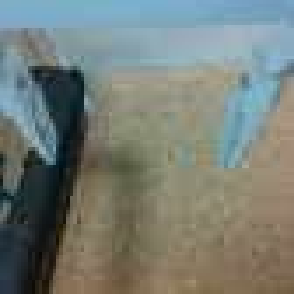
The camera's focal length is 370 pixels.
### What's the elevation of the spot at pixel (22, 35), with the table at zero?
14.2 cm

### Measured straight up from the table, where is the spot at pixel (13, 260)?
15.5 cm

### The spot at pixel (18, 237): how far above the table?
15.6 cm

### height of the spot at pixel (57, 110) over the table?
15.7 cm

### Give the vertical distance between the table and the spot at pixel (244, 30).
3.5 cm

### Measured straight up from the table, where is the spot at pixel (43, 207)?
15.2 cm

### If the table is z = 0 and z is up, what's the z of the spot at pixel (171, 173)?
0.0 cm

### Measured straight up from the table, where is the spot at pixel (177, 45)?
2.8 cm

